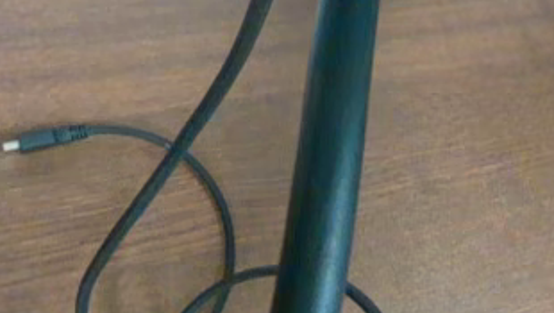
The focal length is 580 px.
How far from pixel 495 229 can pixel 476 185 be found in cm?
3.8

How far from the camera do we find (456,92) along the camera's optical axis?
0.489 m

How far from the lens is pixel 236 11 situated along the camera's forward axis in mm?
467

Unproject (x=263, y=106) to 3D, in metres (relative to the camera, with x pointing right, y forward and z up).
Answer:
(-0.010, 0.434, 0.037)

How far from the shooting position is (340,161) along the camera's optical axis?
6.4cm

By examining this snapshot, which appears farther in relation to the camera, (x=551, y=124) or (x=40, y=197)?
(x=551, y=124)

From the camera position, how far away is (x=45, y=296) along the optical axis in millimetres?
339

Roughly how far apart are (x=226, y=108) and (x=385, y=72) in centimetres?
14.1

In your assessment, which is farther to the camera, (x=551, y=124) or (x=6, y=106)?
(x=551, y=124)

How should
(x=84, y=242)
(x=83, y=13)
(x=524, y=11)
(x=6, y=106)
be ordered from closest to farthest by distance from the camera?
(x=84, y=242)
(x=6, y=106)
(x=83, y=13)
(x=524, y=11)

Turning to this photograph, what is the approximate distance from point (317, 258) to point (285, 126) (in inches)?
14.67

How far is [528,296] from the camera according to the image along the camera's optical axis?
0.422m

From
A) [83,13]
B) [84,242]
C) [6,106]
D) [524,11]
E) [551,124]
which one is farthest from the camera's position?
[524,11]

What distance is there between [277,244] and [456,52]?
0.246m

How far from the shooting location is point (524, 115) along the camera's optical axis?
0.498 metres

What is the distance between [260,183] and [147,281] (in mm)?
103

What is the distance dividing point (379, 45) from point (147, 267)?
0.266m

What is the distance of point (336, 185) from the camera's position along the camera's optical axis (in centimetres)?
6.3

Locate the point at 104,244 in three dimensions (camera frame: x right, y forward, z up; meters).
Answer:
(-0.106, 0.357, -0.054)

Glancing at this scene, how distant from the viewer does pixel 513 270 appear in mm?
428

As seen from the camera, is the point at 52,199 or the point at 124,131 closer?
the point at 52,199

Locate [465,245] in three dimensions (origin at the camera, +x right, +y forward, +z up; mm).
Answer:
(140, 427, -67)

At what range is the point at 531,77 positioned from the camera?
1.703 feet
